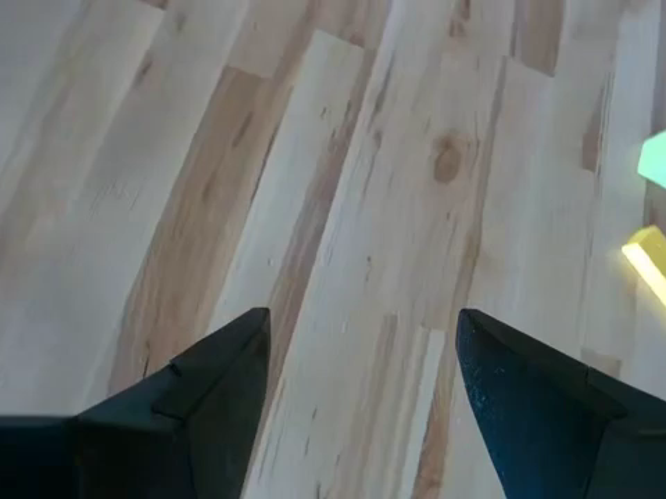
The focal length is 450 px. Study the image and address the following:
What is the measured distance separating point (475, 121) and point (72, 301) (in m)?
0.27

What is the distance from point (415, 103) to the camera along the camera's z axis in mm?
304

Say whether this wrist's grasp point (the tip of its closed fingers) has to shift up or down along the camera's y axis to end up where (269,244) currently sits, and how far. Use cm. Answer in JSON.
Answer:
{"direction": "up", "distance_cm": 2.3}

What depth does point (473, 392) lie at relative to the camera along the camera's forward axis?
97mm

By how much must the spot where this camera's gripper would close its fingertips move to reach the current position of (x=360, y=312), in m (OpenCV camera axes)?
(0.006, 0.017, 0.153)

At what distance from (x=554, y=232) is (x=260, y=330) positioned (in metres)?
0.27

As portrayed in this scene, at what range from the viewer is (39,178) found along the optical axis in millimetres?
237

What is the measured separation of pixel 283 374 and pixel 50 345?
0.12 m

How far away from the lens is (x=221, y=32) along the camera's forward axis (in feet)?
0.92

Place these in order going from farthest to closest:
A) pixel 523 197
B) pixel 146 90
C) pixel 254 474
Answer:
pixel 523 197
pixel 146 90
pixel 254 474

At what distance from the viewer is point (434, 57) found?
1.039 ft

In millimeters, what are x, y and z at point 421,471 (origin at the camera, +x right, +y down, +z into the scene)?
(49, 125, 250)

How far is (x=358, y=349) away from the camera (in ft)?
0.84

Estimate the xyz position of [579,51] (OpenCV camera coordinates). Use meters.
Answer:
(0.193, -0.155, 0.352)

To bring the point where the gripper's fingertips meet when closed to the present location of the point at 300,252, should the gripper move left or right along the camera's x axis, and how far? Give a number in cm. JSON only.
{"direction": "left", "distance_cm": 2.8}

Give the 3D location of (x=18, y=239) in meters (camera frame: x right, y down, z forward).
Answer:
(-0.162, -0.005, 0.228)

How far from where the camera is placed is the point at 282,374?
24.5cm

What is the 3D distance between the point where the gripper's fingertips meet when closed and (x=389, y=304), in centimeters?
16.0

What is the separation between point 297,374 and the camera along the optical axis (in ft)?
0.81

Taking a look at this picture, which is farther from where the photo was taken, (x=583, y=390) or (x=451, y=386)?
(x=451, y=386)

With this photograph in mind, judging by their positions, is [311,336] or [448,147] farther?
[448,147]

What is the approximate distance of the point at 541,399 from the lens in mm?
74

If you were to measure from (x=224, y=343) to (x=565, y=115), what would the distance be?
33.6 centimetres

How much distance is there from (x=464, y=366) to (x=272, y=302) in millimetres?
162

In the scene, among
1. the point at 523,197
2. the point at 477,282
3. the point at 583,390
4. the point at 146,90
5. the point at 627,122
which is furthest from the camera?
the point at 627,122

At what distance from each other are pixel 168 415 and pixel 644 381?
33.7 cm
